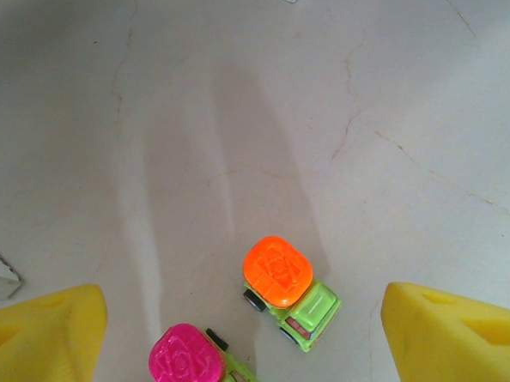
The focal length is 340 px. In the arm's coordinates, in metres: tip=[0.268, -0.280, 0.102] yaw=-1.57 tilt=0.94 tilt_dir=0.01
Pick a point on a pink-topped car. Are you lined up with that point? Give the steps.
Pink-topped car: pixel (188, 355)
Where the gripper would land if lowered vertically: (244, 326)
Error right in the image ≈ -0.022 m
Error up in the image ≈ -0.013 m
Image right, in the arm's axes = (cos(yaw), sin(yaw)) = (cos(-1.57), sin(-1.57)) = (0.001, -1.000)
Image up, in the arm's axes = (-sin(yaw), cos(yaw)) = (1.000, 0.001)
Move = error right × image right + error up × image up = -0.022 × (0.001, -1.000) + (-0.013) × (1.000, 0.001) = (-0.013, 0.022) m
Goal = tip + move = (0.268, -0.280) + (-0.013, 0.022) = (0.255, -0.258) m
Length of the move = √((-0.013)² + 0.022²) = 0.026 m
Lined up (within 0.02 m)? 0.026 ≥ 0.02, so no
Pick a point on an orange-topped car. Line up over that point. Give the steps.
Orange-topped car: pixel (282, 285)
Where the gripper would land if lowered vertically: (244, 326)
Error right in the image ≈ 0.016 m
Error up in the image ≈ 0.014 m
Image right, in the arm's axes = (cos(yaw), sin(yaw)) = (cos(-1.57), sin(-1.57)) = (0.001, -1.000)
Image up, in the arm's axes = (-sin(yaw), cos(yaw)) = (1.000, 0.001)
Move = error right × image right + error up × image up = 0.016 × (0.001, -1.000) + 0.014 × (1.000, 0.001) = (0.014, -0.016) m
Goal = tip + move = (0.268, -0.280) + (0.014, -0.016) = (0.282, -0.296) m
Length of the move = √(0.014² + (-0.016)²) = 0.021 m
Lined up to begin with (within 0.02 m)? 0.021 ≥ 0.02, so no
